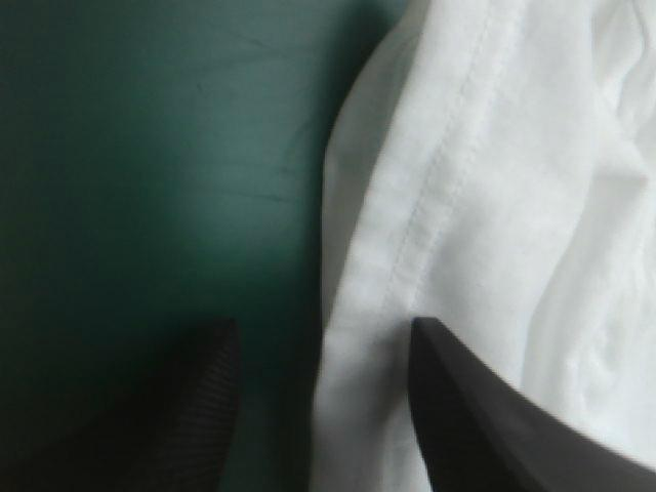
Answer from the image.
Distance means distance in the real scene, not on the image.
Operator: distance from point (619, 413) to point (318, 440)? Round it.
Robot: 12 cm
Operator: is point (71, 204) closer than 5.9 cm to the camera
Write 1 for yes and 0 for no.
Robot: 0
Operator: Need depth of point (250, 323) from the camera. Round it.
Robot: 12 cm
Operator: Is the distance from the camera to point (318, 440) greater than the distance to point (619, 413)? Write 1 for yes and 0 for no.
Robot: 0
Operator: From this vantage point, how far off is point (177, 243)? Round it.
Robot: 12 cm
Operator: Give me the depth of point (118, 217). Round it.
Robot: 11 cm
